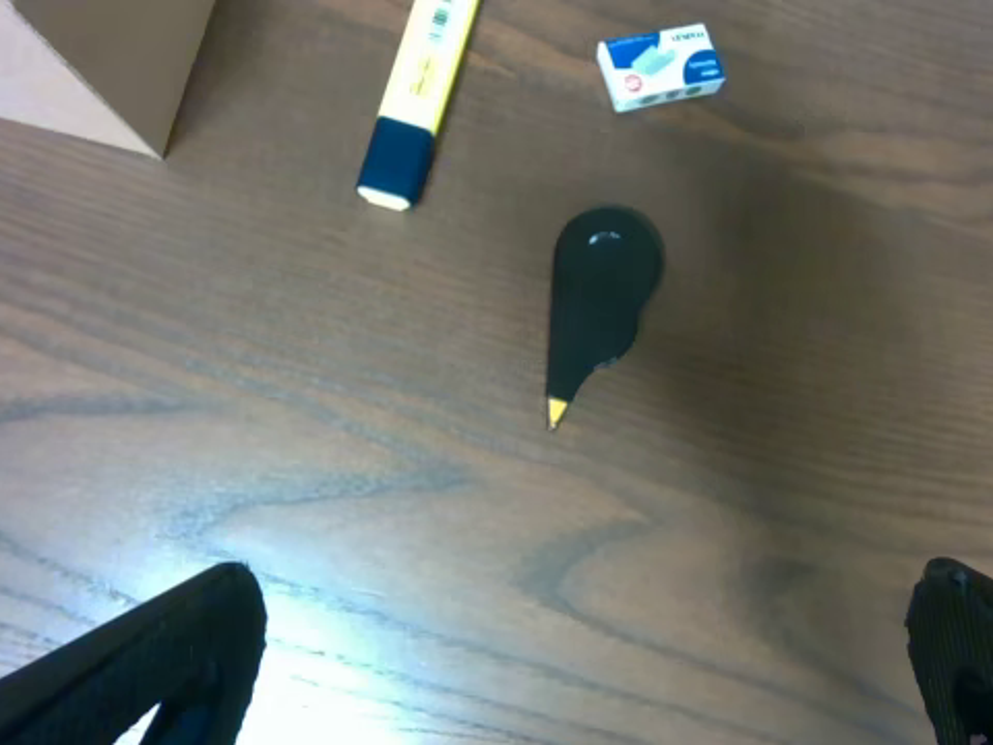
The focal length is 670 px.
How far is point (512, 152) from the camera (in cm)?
30.5
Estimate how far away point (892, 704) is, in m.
0.302
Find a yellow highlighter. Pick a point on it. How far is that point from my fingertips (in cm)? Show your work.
Where the fingertips would meet: pixel (575, 616), depth ≈ 9.5 cm
Yellow highlighter: pixel (398, 164), depth ≈ 27.8 cm
Ahead = object depth - fingertip depth = 27.8 - 9.5 = 18.3 cm
Right of the fingertips ≈ -7.4 cm
Down from the fingertips ≈ -12.0 cm
Total distance = √(ahead² + right² + down²) = √(18.3² + (-7.4)² + (-12.0)²) = 23.1 cm
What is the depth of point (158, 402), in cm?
26.4
